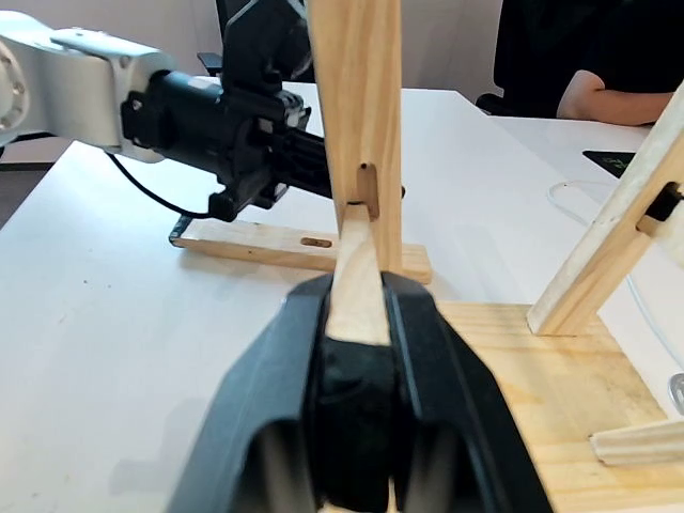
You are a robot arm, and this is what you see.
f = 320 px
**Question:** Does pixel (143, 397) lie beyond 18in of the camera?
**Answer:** no

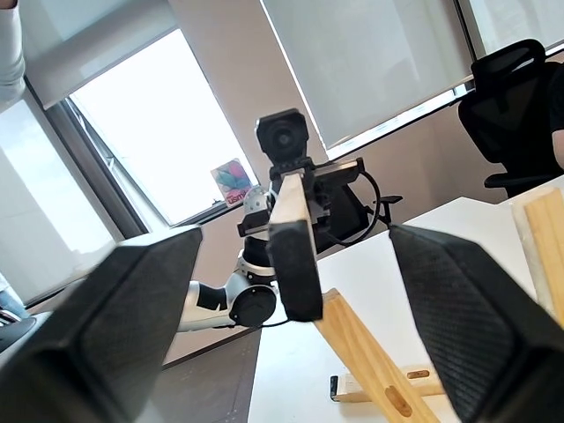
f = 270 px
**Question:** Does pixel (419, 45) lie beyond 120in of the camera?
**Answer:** no

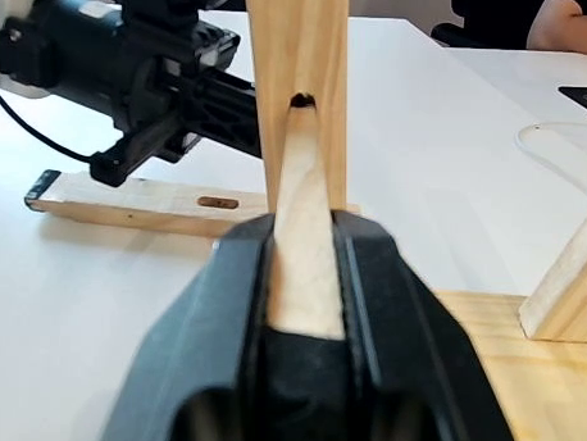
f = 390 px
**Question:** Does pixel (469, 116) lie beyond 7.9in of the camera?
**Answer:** yes

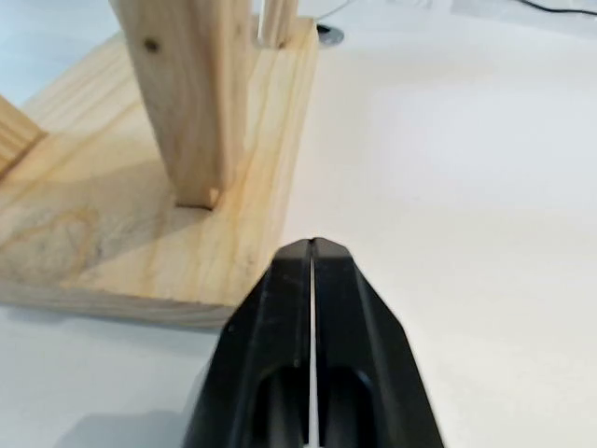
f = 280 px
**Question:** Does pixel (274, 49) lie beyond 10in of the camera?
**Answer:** no

